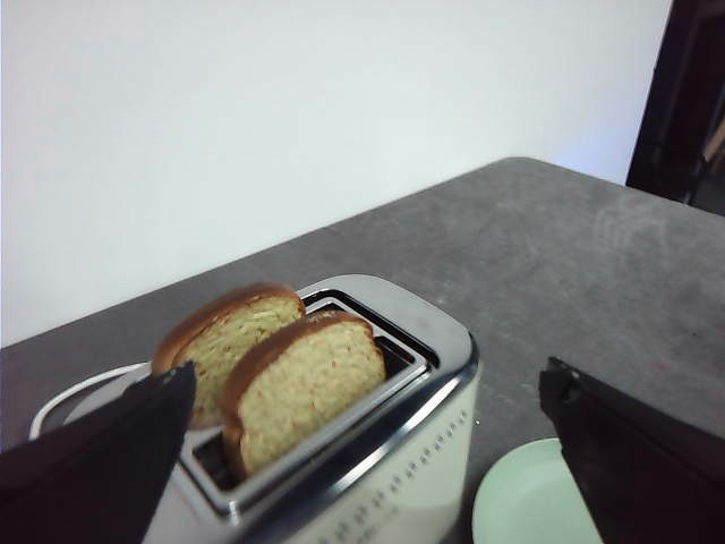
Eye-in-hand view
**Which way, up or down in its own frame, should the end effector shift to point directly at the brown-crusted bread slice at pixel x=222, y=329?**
down

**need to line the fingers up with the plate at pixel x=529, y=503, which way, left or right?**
right

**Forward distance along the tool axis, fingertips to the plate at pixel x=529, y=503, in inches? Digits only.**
9.2

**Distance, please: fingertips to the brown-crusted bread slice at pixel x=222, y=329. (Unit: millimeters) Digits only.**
204

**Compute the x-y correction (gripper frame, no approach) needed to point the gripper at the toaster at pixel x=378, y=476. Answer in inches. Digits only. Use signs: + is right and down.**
(0.2, 5.4)

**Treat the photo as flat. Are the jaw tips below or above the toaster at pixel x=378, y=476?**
above

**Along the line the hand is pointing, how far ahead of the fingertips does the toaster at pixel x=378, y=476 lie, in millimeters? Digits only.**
116

